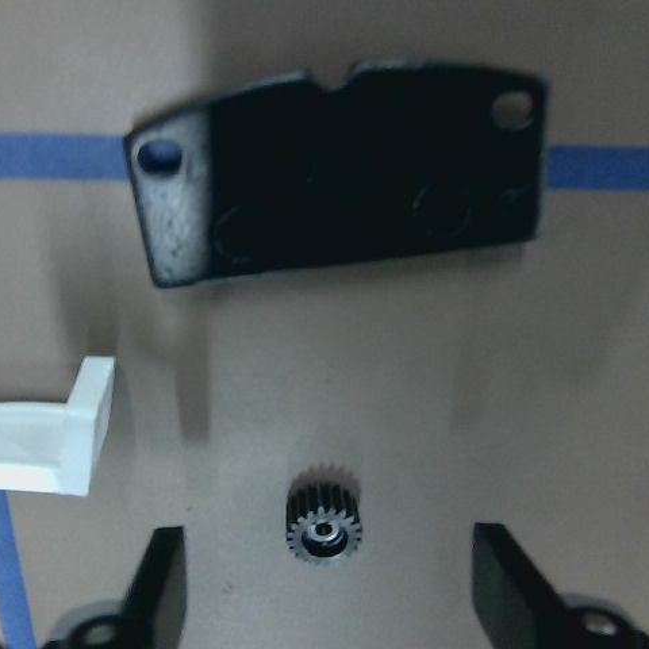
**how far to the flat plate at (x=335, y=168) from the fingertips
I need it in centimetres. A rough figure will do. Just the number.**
10

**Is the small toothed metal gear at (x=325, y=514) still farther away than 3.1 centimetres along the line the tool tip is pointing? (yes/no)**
No

